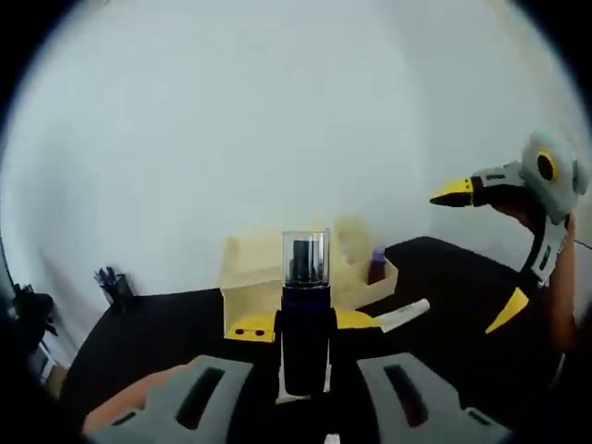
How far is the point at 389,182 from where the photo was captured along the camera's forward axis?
562mm

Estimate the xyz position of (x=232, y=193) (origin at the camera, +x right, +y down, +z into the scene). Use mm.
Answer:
(-163, -69, 452)

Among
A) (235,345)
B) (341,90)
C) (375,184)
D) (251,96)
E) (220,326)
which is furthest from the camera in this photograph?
(375,184)

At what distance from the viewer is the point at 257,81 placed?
395mm

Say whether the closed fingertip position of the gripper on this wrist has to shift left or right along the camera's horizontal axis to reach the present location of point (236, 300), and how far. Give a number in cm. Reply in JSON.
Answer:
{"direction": "left", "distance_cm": 10.3}

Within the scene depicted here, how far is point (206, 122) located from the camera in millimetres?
391

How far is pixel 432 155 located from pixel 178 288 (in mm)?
937

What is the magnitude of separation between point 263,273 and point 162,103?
19.32 inches

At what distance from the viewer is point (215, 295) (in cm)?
46.2

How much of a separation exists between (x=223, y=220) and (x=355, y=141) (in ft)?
1.356

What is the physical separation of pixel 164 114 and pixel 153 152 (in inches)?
4.02

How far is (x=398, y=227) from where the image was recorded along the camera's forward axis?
61.9 cm

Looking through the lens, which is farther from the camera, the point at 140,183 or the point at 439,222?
the point at 439,222

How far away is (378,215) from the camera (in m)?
0.581

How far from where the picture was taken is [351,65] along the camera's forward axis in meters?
0.435

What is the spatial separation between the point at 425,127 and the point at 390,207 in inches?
13.34

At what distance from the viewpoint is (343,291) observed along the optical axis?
411mm

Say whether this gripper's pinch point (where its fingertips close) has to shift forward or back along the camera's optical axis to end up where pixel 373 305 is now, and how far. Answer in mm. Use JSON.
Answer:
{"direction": "forward", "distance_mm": 244}

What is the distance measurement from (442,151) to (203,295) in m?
0.871

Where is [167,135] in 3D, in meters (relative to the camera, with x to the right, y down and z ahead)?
(-0.328, -0.216, 0.370)

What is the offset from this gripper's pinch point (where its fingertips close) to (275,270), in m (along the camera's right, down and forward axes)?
(-0.036, 0.025, 0.175)

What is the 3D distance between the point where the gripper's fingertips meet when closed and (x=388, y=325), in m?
0.280

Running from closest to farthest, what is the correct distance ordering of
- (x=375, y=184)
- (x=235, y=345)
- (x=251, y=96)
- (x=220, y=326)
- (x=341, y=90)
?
1. (x=235, y=345)
2. (x=220, y=326)
3. (x=251, y=96)
4. (x=341, y=90)
5. (x=375, y=184)

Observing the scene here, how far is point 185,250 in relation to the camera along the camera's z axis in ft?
1.482

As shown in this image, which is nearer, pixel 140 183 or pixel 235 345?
pixel 235 345

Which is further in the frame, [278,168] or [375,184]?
[375,184]

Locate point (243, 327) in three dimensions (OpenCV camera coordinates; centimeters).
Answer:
(-2.7, 5.1, 8.3)
